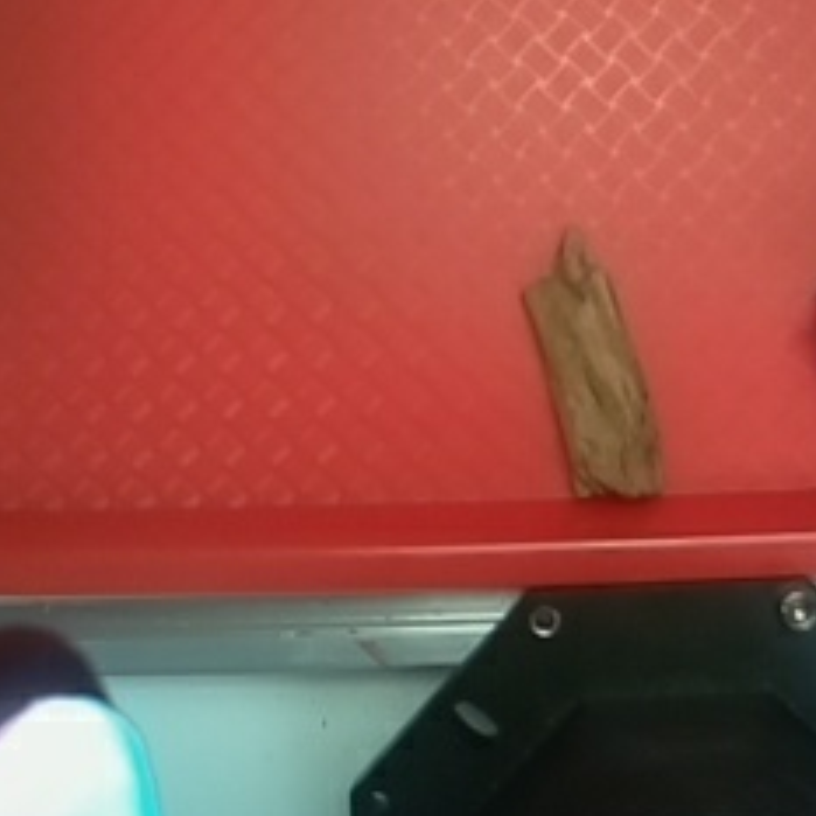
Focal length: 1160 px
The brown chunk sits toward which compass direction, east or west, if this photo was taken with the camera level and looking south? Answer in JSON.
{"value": "west"}
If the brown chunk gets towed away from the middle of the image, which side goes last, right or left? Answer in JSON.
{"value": "left"}
